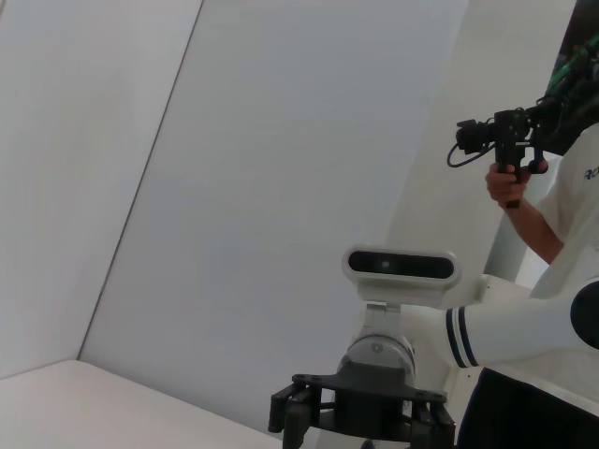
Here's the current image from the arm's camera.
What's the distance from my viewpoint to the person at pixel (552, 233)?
1099 millimeters.
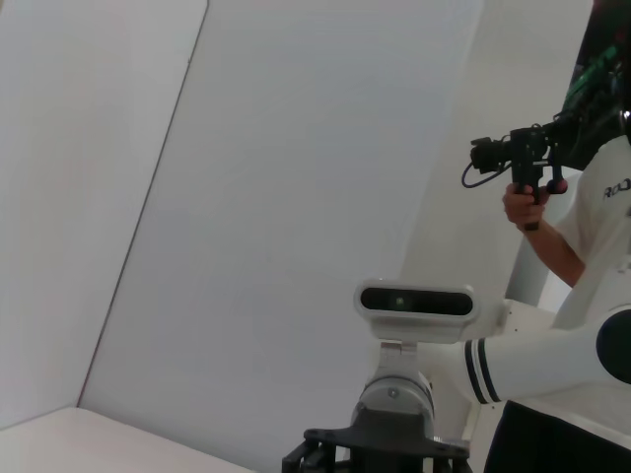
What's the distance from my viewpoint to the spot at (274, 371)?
854 millimeters.
